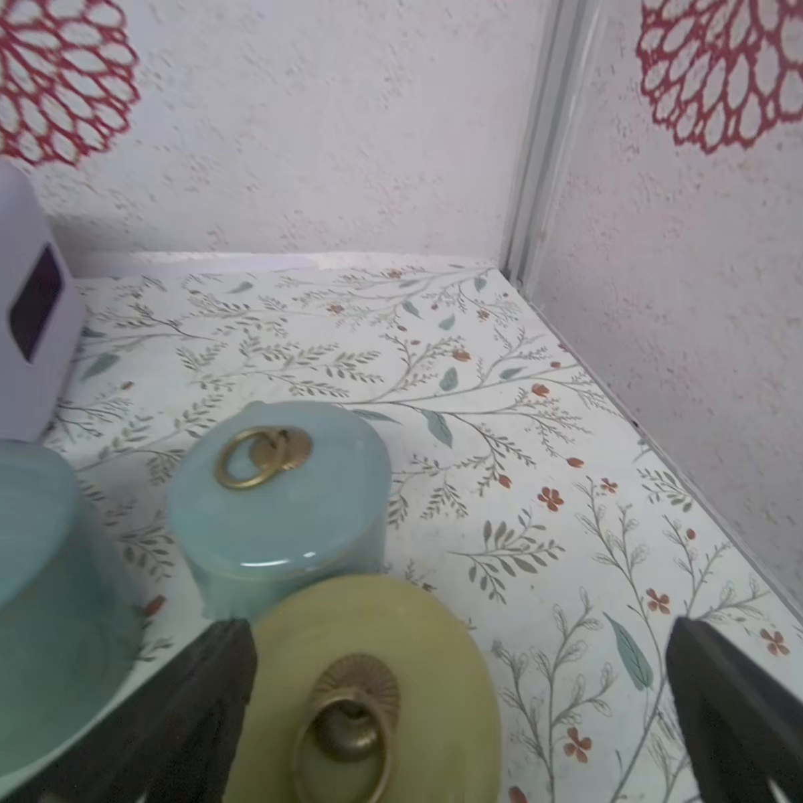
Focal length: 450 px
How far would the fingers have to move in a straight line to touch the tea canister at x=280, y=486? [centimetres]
9.1 centimeters
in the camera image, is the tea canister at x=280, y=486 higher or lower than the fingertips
higher
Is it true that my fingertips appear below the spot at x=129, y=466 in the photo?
yes
